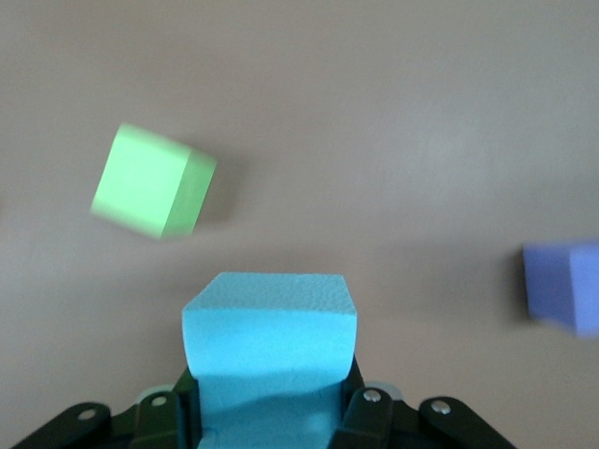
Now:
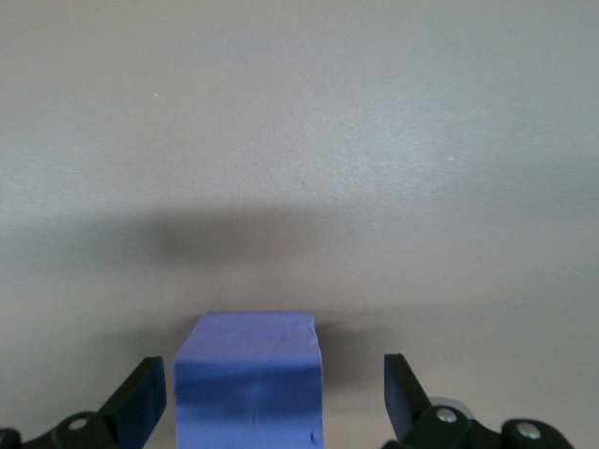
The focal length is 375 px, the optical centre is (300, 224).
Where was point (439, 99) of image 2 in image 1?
out of view
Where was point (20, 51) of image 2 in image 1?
[405, 90]
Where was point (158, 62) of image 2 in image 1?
[487, 87]
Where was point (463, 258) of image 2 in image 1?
out of view
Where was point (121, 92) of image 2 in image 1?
[465, 107]
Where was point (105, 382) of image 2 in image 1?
[464, 287]
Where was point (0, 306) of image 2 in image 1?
[397, 244]
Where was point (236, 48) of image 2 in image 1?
[535, 74]
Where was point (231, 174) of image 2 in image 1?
[537, 149]
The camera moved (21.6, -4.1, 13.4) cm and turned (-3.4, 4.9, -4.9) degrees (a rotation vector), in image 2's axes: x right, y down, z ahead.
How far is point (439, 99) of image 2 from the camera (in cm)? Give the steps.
Match in image 1: out of view, so can't triangulate
Estimated depth ≈ 19.3 cm
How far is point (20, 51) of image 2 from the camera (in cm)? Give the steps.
Match in image 1: (405, 90)
Lens distortion: small
With the camera's turn undone = (405, 90) rotated by (3.4, -4.9, 4.9) degrees = (385, 76)
Shift in x = 385 - 20 = 365 px
Pixels from centre = 385 - 300 = 85 px
Depth = (focal length × move right - pixels from centre × move ahead) / shift = (375 × 21.6 - 85 × 13.4) / 365 = (8100 - 1139) / 365 = 6961 / 365 = 19.1 cm
